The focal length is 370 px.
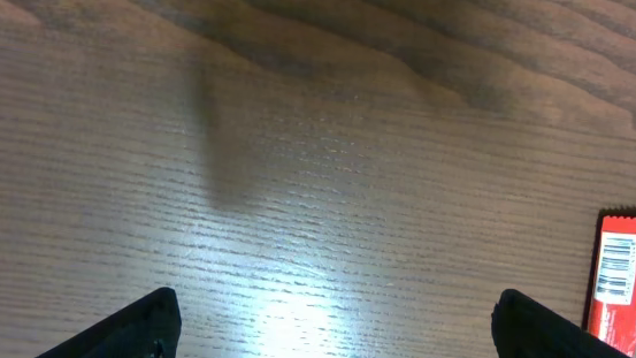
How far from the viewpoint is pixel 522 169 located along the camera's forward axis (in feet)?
0.523

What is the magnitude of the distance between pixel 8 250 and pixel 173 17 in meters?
0.113

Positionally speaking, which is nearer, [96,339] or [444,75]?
[96,339]

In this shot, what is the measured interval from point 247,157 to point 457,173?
0.289ft

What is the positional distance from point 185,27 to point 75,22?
0.038 meters

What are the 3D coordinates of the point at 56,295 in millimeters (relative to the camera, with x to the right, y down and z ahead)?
(-108, 48, 158)

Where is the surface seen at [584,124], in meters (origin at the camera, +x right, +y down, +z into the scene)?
(0.117, -0.024, 0.157)

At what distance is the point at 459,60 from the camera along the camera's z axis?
0.148 metres

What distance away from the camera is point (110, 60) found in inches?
5.50

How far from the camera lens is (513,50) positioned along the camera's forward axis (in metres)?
0.148

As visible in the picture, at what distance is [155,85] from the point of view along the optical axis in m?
0.143

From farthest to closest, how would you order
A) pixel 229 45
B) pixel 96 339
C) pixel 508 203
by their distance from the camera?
pixel 508 203 → pixel 229 45 → pixel 96 339

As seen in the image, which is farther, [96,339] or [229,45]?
[229,45]

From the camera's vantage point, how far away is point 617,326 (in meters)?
0.167

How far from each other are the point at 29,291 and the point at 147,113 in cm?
9.0

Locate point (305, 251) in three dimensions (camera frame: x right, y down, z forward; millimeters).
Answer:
(-5, 31, 161)

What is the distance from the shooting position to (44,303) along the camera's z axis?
159mm

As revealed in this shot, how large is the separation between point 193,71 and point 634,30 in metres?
0.181

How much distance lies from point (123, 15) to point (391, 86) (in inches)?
4.04

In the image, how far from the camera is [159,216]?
6.05 inches

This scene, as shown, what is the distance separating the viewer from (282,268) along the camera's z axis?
0.162 m

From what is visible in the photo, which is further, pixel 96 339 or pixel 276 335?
pixel 276 335

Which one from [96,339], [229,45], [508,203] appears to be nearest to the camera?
[96,339]
